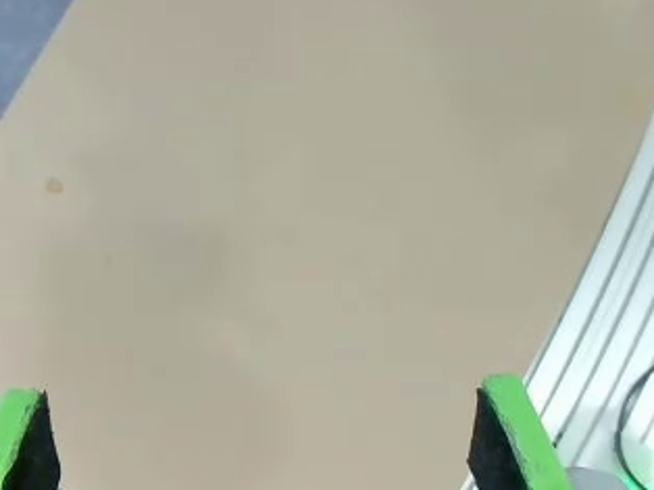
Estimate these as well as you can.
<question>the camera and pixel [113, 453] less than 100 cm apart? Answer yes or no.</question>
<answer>yes</answer>
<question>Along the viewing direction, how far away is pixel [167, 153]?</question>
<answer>73.4 cm</answer>
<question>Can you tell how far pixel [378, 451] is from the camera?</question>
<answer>67.1 cm</answer>
